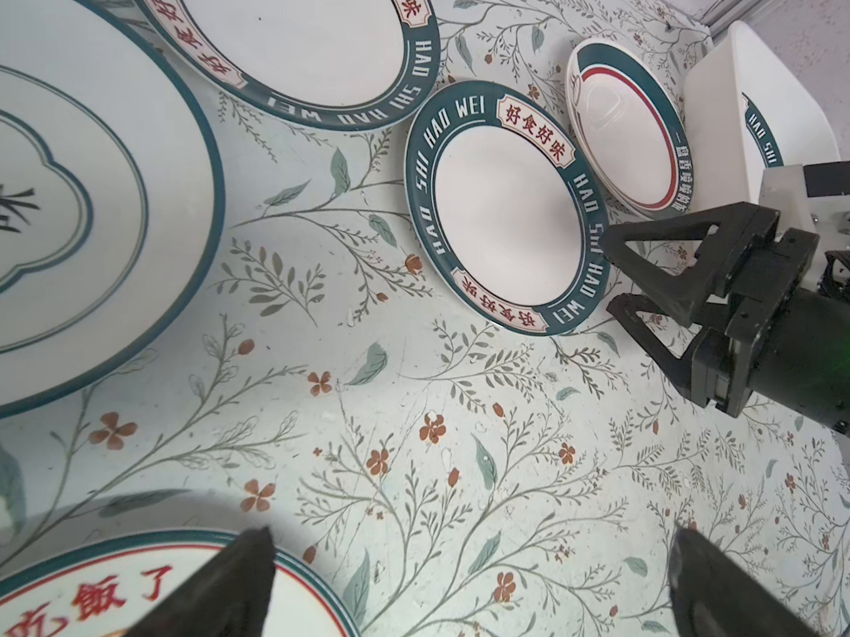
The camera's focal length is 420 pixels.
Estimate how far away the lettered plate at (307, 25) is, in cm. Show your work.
Physical size ≈ 16.8 cm
Edges: (163, 36), (438, 36)
Size in pixels = 438 - 163 = 275 px
Depth = focal length · physical size / size in pixels = 420 · 16.8 / 275 = 25.7 cm
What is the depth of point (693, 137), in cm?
46.9
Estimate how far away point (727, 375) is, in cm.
21.3
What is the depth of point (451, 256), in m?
0.269
